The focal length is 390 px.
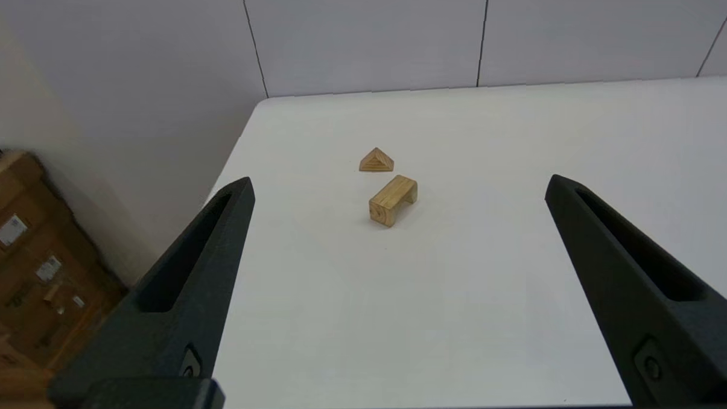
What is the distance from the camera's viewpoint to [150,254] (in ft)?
3.650

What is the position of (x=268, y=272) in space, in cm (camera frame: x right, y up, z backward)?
(-10.0, -7.2, -41.8)

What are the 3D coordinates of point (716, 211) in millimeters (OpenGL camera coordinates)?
(417, -8, -441)

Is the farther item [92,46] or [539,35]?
[92,46]

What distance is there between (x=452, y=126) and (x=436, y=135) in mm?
38

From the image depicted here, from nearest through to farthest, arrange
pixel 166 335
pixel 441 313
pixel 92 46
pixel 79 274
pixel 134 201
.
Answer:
1. pixel 166 335
2. pixel 441 313
3. pixel 92 46
4. pixel 134 201
5. pixel 79 274

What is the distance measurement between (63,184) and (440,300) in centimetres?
101.4

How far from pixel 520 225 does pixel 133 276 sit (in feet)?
3.896

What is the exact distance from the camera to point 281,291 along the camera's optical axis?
15.64 inches

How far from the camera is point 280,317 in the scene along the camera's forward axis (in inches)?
14.75

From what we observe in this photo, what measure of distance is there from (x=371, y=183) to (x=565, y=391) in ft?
1.049

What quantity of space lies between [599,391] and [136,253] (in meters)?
1.169

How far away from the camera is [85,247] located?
1.102 meters

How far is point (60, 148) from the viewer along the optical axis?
2.907 feet

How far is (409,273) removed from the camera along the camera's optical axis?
1.324 ft

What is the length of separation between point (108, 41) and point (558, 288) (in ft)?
2.654

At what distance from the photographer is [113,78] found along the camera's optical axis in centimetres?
74.7

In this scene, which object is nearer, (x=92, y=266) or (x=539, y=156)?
(x=539, y=156)

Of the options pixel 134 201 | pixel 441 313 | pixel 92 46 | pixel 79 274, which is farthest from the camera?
pixel 79 274

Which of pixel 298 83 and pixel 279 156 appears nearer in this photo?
pixel 279 156

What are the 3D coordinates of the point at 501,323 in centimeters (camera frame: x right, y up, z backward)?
(12.7, -11.0, -35.3)

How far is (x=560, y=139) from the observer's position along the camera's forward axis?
1.876 ft

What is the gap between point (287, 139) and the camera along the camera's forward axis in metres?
0.619
